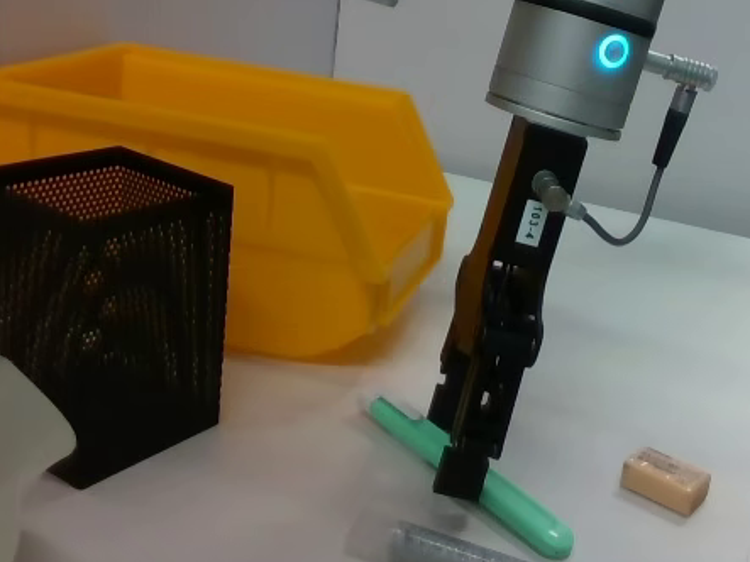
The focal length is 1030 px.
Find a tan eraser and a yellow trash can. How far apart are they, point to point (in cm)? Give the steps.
Tan eraser: pixel (664, 481), depth: about 43.4 cm
Yellow trash can: pixel (298, 227), depth: about 48.9 cm
Gap across the image: about 19.4 cm
Depth gap = 48.9 - 43.4 = 5.5 cm
Straight-line distance = sqrt(gap across the image^2 + depth gap^2) = sqrt(19.4^2 + 5.5^2) = 20.2 cm
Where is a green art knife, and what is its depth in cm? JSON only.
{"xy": [527, 517], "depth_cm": 40.2}
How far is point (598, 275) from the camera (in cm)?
70.0
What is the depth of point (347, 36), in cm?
91.5
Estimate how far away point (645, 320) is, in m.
0.632
